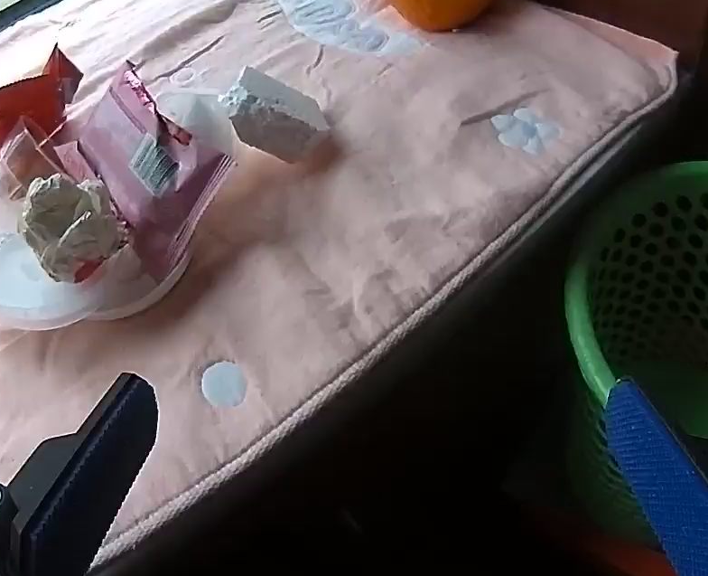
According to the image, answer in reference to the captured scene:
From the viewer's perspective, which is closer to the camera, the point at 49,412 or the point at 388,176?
the point at 49,412

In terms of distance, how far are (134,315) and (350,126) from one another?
0.183 meters

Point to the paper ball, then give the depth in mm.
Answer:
(69, 226), 237 mm

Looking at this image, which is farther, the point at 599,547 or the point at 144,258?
the point at 599,547

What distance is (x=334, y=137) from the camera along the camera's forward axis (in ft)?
1.148

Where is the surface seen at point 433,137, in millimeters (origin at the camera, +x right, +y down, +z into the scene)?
(49, -93, 336)

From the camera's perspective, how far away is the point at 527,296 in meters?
0.327

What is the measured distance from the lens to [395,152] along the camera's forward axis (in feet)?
1.095

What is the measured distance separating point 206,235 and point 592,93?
0.273 m

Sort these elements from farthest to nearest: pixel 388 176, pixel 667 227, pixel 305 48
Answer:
1. pixel 305 48
2. pixel 667 227
3. pixel 388 176

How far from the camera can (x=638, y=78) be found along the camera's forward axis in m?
0.343

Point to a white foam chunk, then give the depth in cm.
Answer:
(277, 124), 31.0 cm

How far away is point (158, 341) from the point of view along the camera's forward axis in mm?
271

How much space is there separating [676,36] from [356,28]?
273mm

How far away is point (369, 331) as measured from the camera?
0.258 metres

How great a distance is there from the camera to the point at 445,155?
32.6 cm

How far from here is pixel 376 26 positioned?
1.460 feet

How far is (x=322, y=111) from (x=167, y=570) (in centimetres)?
30.0

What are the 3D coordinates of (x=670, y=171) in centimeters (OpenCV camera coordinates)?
(23.1, -8.0, 35.3)
